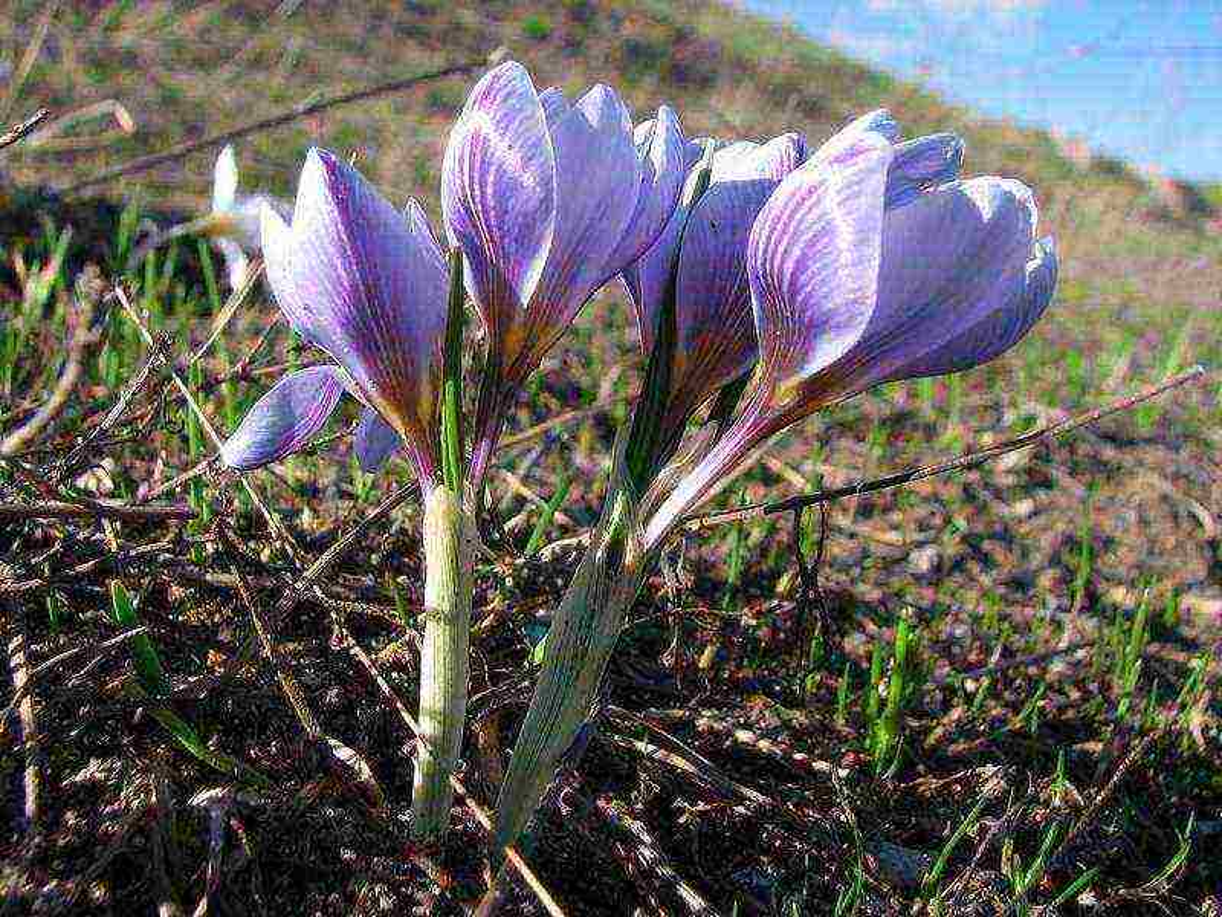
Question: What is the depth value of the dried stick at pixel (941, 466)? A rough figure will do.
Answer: 21 cm

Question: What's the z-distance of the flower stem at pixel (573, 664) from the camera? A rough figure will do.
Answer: 20 cm

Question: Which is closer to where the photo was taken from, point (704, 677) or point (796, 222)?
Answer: point (796, 222)

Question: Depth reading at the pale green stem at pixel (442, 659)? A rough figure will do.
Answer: 20 cm

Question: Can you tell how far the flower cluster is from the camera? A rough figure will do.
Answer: 20 cm

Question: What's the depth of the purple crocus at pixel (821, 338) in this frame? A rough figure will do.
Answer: 19 cm

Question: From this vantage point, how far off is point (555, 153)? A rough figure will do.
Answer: 19 cm

